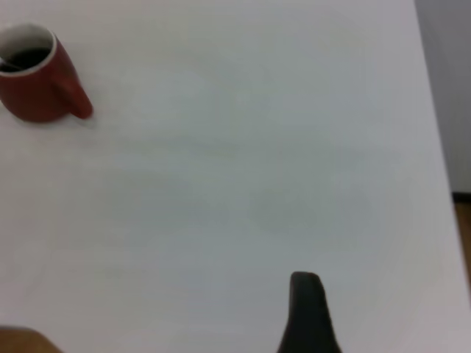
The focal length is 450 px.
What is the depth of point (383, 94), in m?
0.610
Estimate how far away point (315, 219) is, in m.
0.521
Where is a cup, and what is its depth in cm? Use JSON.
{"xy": [37, 88], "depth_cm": 51.9}
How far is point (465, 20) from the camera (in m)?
0.866
